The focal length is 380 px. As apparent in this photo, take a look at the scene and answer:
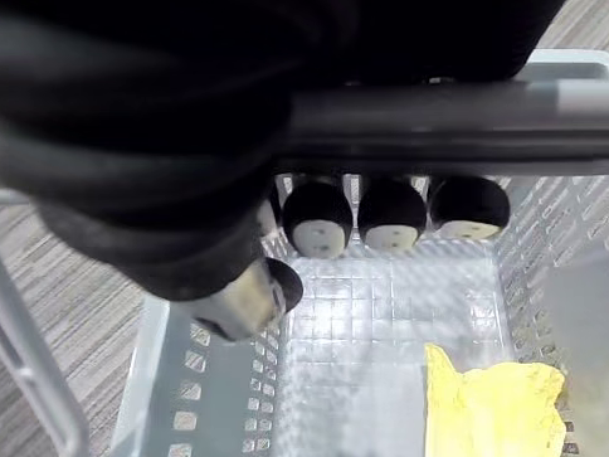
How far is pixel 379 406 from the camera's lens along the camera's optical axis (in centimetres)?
31.9

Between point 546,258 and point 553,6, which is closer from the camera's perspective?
point 553,6

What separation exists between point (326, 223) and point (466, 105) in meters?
0.041

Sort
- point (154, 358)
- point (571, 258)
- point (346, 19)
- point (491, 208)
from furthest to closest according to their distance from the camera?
point (571, 258) → point (154, 358) → point (491, 208) → point (346, 19)

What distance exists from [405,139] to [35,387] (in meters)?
0.112

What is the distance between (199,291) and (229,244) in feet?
0.045

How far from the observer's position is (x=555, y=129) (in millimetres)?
73

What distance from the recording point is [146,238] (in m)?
0.062

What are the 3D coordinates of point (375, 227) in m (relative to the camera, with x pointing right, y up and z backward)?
(0.018, 0.000, -0.098)

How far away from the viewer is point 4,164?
0.054 meters

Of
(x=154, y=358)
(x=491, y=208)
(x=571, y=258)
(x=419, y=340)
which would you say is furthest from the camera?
(x=419, y=340)

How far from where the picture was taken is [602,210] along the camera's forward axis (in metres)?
0.219

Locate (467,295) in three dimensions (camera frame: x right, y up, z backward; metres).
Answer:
(0.158, -0.065, -0.359)

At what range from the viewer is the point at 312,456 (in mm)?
308

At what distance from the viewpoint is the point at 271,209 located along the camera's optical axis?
96 millimetres

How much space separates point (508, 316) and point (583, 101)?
31.7 centimetres

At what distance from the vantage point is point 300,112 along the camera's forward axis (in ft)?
0.254

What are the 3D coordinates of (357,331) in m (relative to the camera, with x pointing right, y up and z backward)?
(0.051, -0.099, -0.356)

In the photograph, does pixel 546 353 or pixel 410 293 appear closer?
pixel 546 353

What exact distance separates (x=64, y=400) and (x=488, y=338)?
1.093 feet

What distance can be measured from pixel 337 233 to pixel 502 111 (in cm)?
4.6

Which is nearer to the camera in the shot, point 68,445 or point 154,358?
point 68,445

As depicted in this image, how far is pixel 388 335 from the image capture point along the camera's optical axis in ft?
1.148
